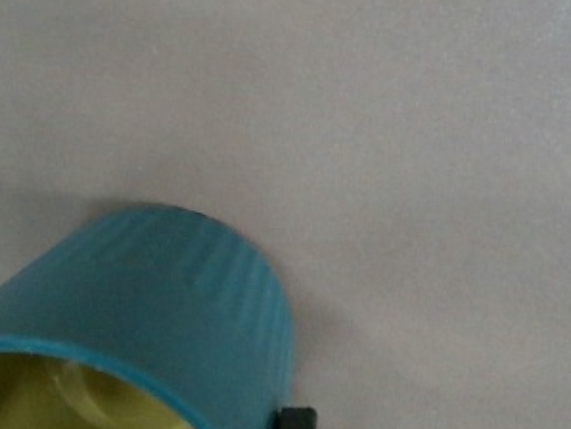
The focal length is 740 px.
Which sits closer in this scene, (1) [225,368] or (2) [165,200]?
(1) [225,368]

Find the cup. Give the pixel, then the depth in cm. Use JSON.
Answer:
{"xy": [66, 424], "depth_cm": 21.0}

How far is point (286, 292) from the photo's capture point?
21.3cm

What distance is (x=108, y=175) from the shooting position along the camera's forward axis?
20.8 cm

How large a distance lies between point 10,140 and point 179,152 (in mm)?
47

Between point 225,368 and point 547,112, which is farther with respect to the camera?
point 547,112

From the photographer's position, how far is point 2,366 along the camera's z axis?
19.8 cm

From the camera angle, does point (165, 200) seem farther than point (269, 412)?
Yes

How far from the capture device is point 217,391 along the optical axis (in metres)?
0.14

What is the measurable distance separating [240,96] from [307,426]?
9.0 cm

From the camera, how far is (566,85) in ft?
0.63

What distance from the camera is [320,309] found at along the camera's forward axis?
213mm

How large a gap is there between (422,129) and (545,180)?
1.46 inches

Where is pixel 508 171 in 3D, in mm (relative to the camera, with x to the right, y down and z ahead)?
(61, -12, 200)

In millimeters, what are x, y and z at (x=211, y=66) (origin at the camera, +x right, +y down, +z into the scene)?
(-20, -40, 198)

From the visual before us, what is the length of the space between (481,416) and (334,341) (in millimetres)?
50

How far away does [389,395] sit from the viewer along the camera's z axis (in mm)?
219

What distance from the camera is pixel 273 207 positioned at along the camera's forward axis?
0.21 m
